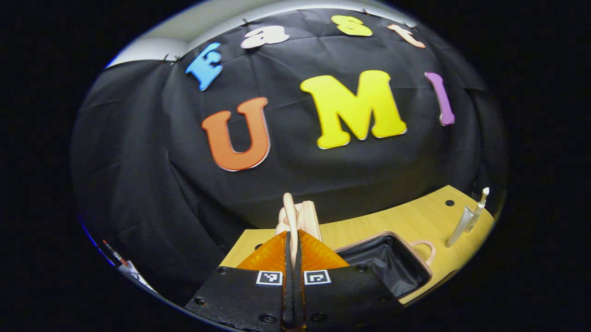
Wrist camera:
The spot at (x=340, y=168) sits 18.6 in from the camera.
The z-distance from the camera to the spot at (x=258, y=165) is 20.3 in.
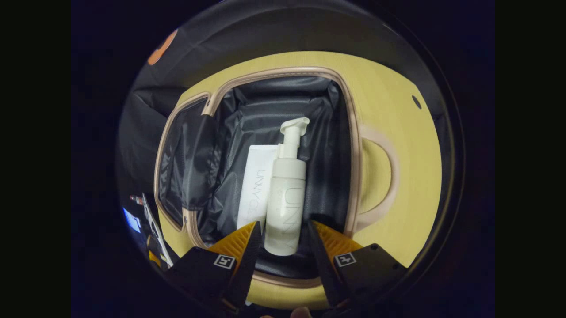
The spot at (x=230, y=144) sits 9.3 in from the camera.
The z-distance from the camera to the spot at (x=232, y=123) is 9.3 in.
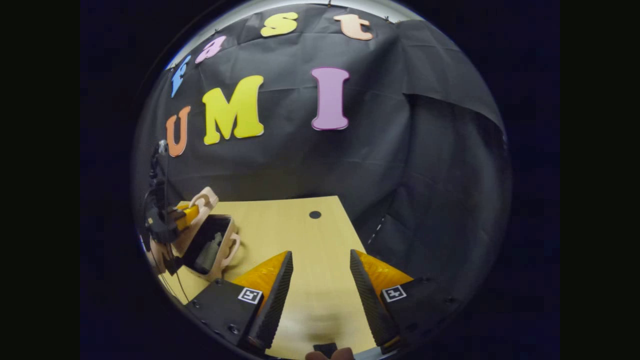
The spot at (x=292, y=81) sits 21.5 in from the camera.
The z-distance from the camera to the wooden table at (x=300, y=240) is 23.5 in.
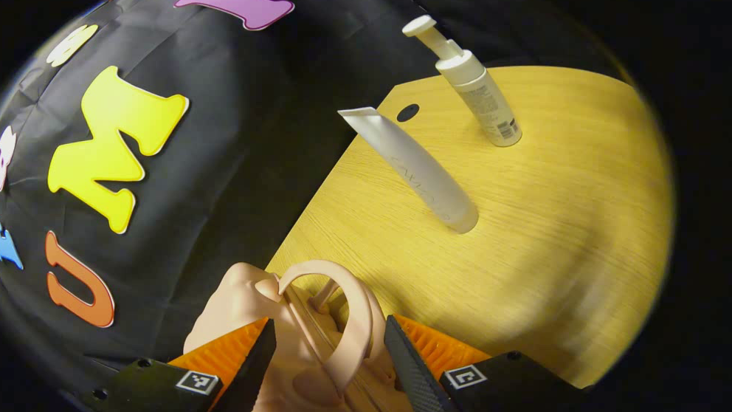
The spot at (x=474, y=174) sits 10.8 in from the camera.
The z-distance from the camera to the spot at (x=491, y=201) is 9.4 in.
